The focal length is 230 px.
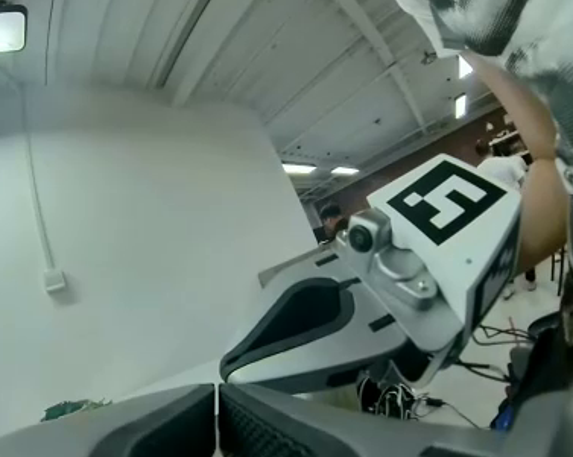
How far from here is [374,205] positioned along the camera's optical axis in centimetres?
16.7

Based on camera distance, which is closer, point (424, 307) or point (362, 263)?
point (424, 307)

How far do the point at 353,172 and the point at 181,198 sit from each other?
4656 mm

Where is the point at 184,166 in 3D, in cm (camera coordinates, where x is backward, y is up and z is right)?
(-136.1, 41.8, -62.2)

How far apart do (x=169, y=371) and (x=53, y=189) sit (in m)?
1.06

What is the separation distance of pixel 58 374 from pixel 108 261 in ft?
1.79

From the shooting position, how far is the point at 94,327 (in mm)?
664

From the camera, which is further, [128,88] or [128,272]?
[128,88]

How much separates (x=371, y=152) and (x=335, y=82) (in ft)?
9.72

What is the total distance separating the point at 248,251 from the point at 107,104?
1.35 meters

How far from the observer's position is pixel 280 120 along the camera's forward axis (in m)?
2.80

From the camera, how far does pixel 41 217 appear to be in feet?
2.12

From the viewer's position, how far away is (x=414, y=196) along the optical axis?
5.89 inches

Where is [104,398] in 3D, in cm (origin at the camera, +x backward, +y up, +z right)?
(-56.5, -69.0, -70.0)

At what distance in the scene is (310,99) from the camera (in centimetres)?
266.3

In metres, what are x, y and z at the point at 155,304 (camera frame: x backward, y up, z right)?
(-0.907, -0.351, -0.599)

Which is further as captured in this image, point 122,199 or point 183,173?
point 183,173

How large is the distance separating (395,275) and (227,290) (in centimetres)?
121.8

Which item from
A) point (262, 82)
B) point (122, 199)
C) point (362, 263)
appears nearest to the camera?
point (362, 263)

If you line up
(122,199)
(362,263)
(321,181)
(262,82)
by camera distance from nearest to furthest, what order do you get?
1. (362,263)
2. (122,199)
3. (262,82)
4. (321,181)

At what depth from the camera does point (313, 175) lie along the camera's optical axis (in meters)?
4.73

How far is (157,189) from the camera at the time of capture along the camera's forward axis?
1.15 metres

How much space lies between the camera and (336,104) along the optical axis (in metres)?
2.97
